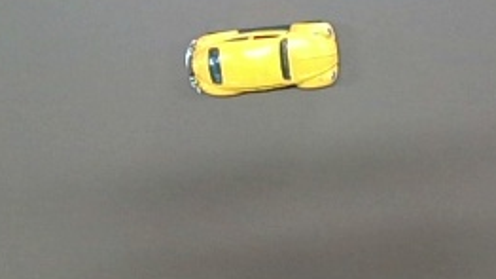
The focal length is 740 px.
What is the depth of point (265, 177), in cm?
56.4
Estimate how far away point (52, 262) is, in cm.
57.3
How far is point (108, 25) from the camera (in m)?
0.54
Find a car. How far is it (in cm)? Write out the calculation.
Location: (247, 61)
Opposite edges: (186, 65), (337, 52)
Size in pixels = √((337 − 186)² + (65 − 52)²) = 152 px
Real size ≈ 10.9 cm
Distance = focal length × real size / size in pixels = 740 × 10.9 / 152 = 53.1 cm
